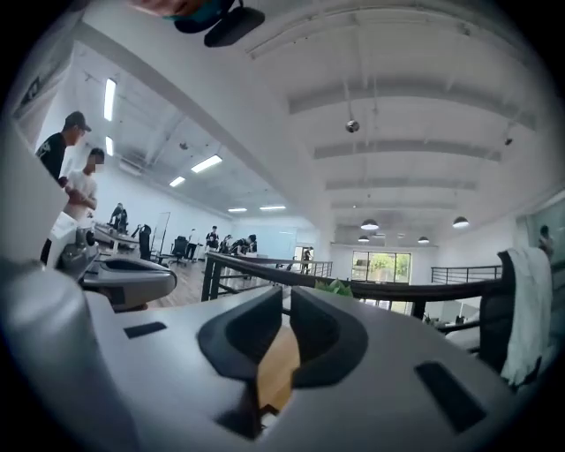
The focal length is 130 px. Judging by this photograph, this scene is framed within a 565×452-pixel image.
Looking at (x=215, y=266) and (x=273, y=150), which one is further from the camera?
(x=273, y=150)

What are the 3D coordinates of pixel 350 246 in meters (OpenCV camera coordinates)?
(2.649, 0.971, 4.995)

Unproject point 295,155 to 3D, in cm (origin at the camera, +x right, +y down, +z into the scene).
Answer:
(20.2, -131.3, 245.1)

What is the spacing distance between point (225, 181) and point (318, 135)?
12.648ft

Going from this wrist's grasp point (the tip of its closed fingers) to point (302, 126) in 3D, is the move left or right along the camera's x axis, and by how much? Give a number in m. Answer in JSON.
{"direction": "right", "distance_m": 0.361}

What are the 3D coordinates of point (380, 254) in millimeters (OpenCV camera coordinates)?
(3746, 1266, 4532)

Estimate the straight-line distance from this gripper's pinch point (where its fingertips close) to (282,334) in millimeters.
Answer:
639

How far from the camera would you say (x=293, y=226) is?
5502 mm

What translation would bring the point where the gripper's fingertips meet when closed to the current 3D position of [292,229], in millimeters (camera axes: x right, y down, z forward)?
(324, 213, 5363)

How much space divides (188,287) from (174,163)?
4.26 m

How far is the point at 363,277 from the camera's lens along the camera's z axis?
14.581 feet

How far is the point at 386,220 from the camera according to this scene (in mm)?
4601

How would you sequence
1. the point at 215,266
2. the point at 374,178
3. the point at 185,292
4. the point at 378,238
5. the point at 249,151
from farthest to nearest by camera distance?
the point at 378,238
the point at 374,178
the point at 185,292
the point at 249,151
the point at 215,266

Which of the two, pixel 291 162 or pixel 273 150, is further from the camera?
pixel 291 162

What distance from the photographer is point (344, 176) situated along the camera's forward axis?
363.4cm

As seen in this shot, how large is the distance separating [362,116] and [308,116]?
1.00 meters

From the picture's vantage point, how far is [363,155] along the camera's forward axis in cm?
271.5

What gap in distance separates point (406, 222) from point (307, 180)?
4.66m

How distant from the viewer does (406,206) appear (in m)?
3.71

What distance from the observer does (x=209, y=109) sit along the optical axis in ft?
2.98

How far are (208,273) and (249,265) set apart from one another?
0.49m

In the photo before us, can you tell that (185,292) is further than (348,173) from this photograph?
No

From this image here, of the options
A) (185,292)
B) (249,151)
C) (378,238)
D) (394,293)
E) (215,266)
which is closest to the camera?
(394,293)

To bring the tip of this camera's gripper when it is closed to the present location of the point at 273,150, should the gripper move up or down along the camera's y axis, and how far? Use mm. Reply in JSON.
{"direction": "up", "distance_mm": 1113}

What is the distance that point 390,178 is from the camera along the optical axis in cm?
322.4

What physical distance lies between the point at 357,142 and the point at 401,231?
4199 mm

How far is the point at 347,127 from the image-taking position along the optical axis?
146.3cm
